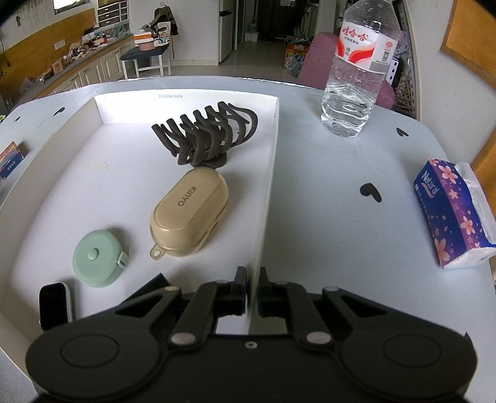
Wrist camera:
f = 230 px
How much is the width of the beige oval case, in millimeters? Number only. 43
How much distance lies between the tissue pack at <446, 205> and the beige oval case at <185, 217>, point to point, in millimeters? Number only. 245
